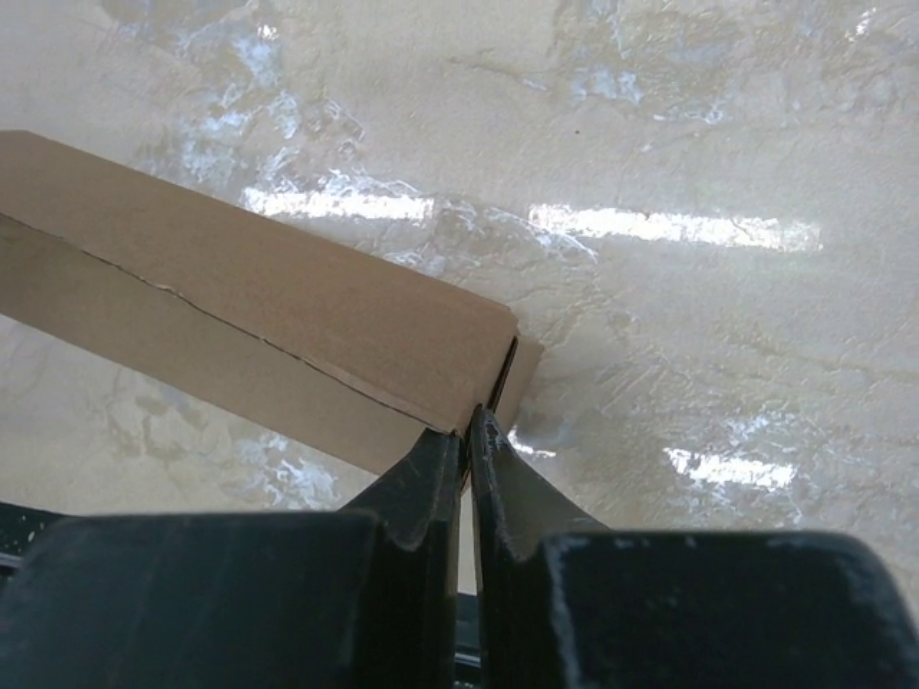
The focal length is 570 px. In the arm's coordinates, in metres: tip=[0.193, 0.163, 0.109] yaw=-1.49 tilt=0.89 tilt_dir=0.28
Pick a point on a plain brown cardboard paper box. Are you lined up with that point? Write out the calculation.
Plain brown cardboard paper box: at (346, 350)
Where the gripper would land if lowered vertically: (521, 392)
Gap right in the image ≈ -0.029 m
Gap up in the image ≈ 0.018 m
Image right, in the arm's axes = (cos(yaw), sin(yaw)) = (cos(-1.49), sin(-1.49)) = (0.081, -0.997)
Image up, in the arm's axes = (-sin(yaw), cos(yaw)) = (0.997, 0.081)
Move = gap right * image right + gap up * image up = -0.029 * (0.081, -0.997) + 0.018 * (0.997, 0.081) = (0.016, 0.030) m
Goal = tip + move = (0.193, 0.163) + (0.016, 0.030) = (0.209, 0.193) m
Length of the move = sqrt(0.016^2 + 0.030^2) = 0.034 m
Lined up (within 0.02 m)? 0.034 >= 0.02, so no
